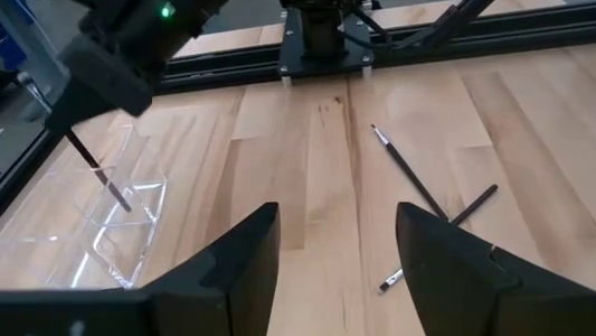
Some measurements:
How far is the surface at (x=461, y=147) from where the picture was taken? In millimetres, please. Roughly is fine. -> Depth: 352 millimeters.
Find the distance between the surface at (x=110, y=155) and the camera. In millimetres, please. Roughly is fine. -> Around 444 millimeters.
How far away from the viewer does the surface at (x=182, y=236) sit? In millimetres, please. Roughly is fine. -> I'd estimate 336 millimeters.
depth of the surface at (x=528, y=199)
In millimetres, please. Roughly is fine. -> 299 millimeters.
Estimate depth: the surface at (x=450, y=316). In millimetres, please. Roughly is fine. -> The surface at (x=450, y=316) sits about 76 millimeters away.
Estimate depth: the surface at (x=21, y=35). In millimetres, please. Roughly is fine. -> Its depth is about 2201 millimeters.
